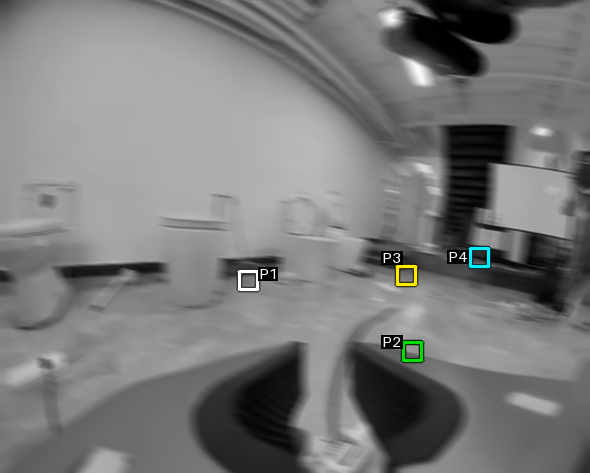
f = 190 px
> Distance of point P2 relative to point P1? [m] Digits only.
1.24
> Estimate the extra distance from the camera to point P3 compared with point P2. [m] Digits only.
1.34
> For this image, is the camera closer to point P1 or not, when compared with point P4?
yep
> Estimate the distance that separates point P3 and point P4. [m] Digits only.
1.57
